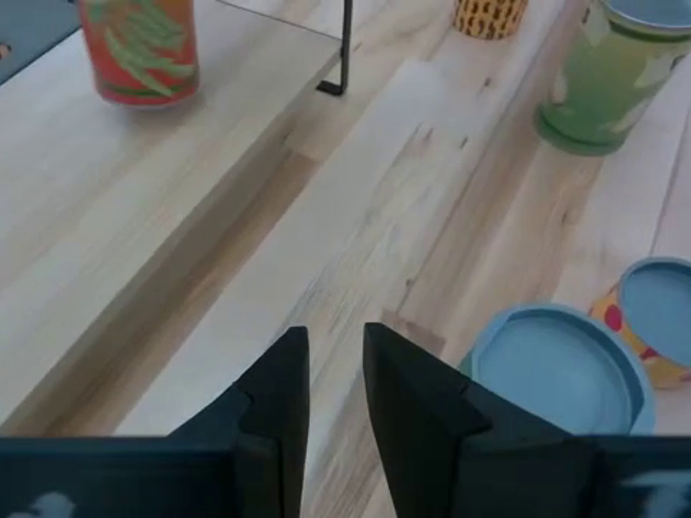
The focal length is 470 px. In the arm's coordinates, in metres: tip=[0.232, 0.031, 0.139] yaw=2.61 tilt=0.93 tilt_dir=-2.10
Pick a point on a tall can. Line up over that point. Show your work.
Tall can: pixel (639, 33)
Going straight down, the gripper lands at: (316, 448)
Gap right in the image ≈ 0.192 m
Gap up in the image ≈ 0.215 m
Image right, in the arm's axes = (cos(yaw), sin(yaw)) = (cos(2.61), sin(2.61)) = (-0.862, 0.507)
Image up, in the arm's axes = (-sin(yaw), cos(yaw)) = (-0.507, -0.862)
Move = gap right × image right + gap up × image up = 0.192 × (-0.862, 0.507) + 0.215 × (-0.507, -0.862) = (-0.275, -0.088) m
New position = tip + move = (0.232, 0.031) + (-0.275, -0.088) = (-0.043, -0.057) m
Length of the move = √((-0.275)² + (-0.088)²) = 0.289 m
Lined up to begin with (within 0.02 m)? 0.289 ≥ 0.02, so no
